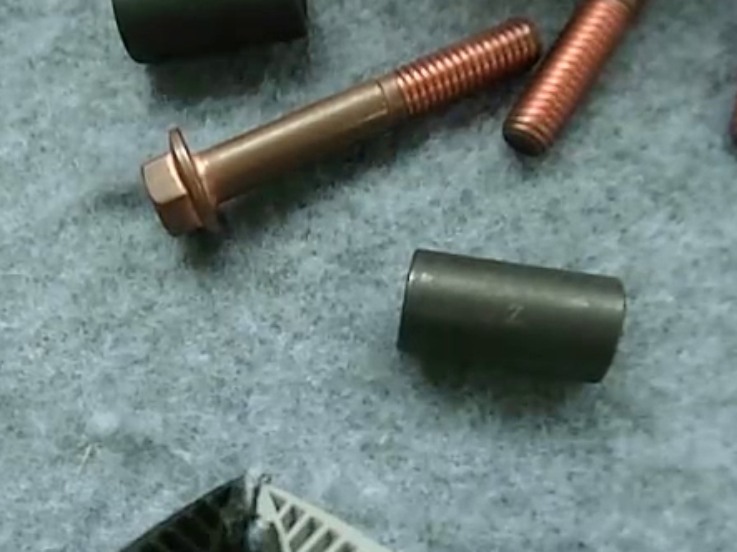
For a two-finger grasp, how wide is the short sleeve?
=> 1.8 cm.
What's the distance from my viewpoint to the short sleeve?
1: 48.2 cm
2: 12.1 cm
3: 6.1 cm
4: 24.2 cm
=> 2
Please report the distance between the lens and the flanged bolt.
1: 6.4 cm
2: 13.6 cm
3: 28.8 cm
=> 2
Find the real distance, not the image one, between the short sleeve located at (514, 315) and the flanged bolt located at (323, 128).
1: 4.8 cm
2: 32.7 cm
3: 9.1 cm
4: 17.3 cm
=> 1
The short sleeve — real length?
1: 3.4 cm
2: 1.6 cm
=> 1
